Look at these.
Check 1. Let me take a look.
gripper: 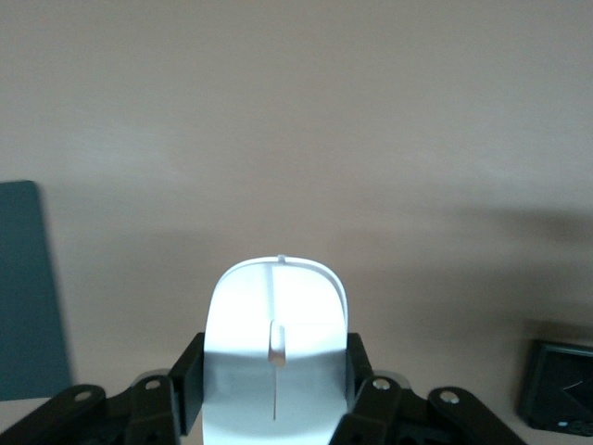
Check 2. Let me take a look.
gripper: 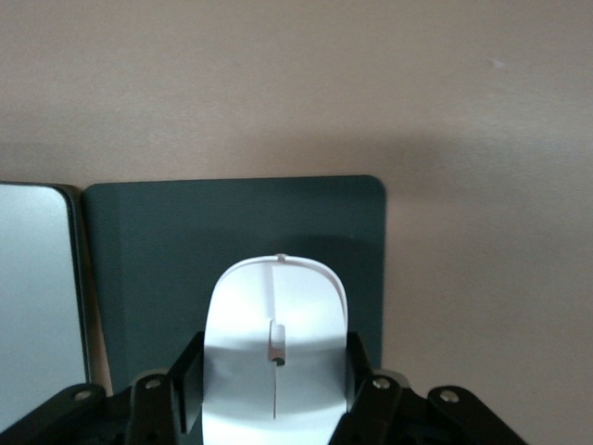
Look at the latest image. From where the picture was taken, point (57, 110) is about 17.8 cm away.
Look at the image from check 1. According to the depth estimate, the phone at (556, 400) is 33.0 cm from the camera.
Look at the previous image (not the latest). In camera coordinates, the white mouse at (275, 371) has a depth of 14.4 cm.
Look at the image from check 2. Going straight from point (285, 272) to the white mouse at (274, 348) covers 3.0 cm.
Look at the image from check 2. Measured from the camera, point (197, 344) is 14.6 cm away.
